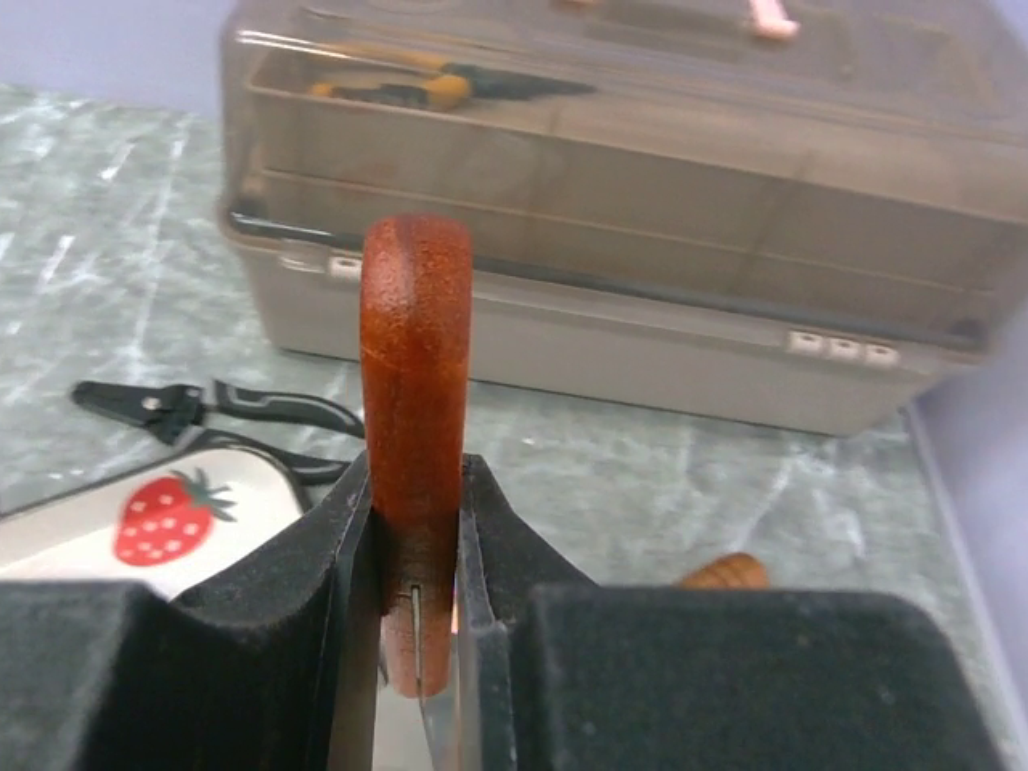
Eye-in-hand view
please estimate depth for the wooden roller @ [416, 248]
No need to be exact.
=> roughly 8 centimeters
